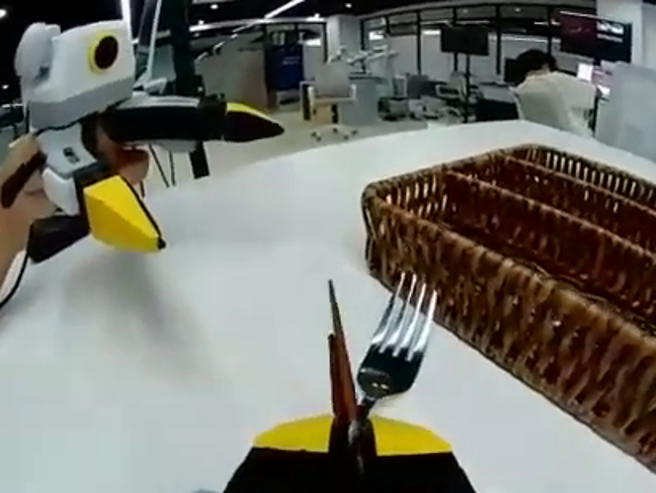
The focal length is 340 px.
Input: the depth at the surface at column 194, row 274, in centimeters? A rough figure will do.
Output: The camera is 24 cm from the surface at column 194, row 274.
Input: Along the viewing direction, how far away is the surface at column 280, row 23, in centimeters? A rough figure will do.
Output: Depth: 493 cm.
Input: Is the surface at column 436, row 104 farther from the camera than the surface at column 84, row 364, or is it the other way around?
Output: The more distant is the surface at column 436, row 104.
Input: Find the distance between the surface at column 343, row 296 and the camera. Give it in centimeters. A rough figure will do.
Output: The depth is 20 cm.
